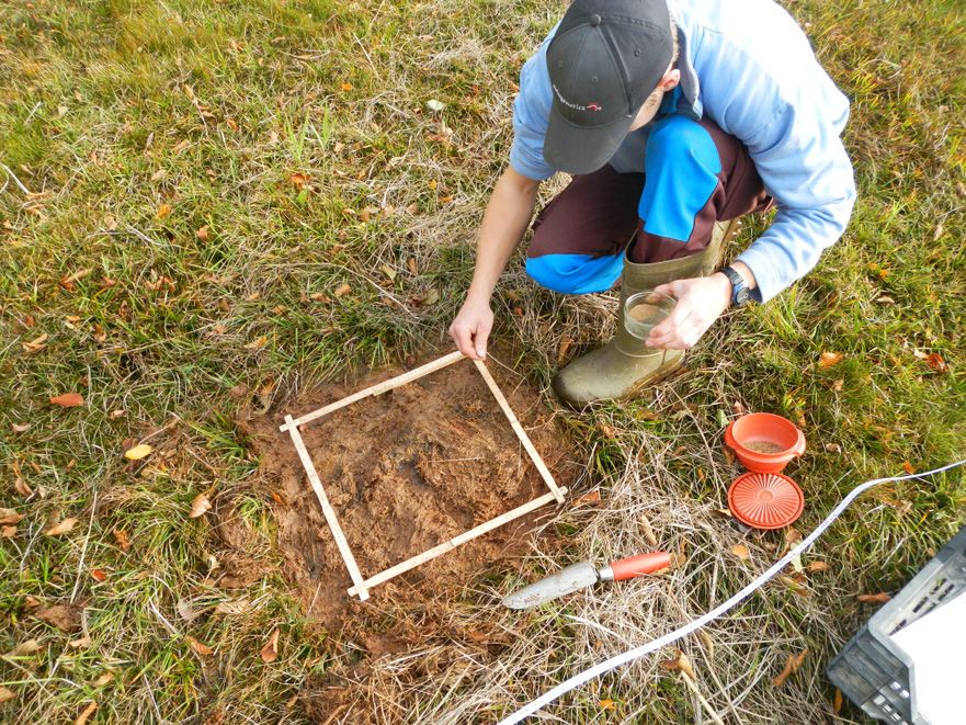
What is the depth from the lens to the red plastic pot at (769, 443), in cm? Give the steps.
Opposite edges: (724, 443), (806, 443)
Actual size parallel to the image plane ≈ 29.1 cm
Size in pixels = 806 − 724 = 82 px
Focal length ≈ 630 px
Depth = focal length × actual size ÷ size in pixels = 630 × 29.1 ÷ 82 = 223.6 cm
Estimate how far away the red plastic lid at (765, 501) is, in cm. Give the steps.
Opposite edges: (727, 501), (804, 501)
Actual size parallel to the image plane ≈ 26.1 cm
Size in pixels = 804 − 727 = 77 px
Depth = focal length × actual size ÷ size in pixels = 630 × 26.1 ÷ 77 = 213.5 cm
